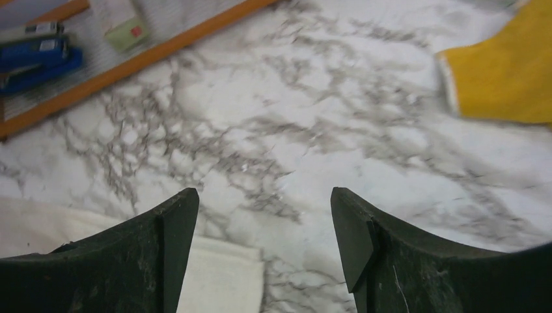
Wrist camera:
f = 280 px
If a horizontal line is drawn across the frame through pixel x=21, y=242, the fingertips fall above it.
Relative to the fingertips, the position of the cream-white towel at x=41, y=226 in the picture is lower.
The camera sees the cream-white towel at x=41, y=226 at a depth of 14 inches.
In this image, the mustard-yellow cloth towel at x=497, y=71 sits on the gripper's right.
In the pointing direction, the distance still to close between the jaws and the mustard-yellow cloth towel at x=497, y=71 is 6 inches.
